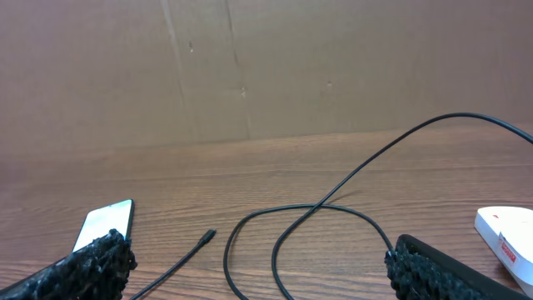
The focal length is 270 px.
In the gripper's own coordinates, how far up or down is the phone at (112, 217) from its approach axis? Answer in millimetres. Move 208 mm down.
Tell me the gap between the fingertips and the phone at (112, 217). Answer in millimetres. I estimate 423 mm.
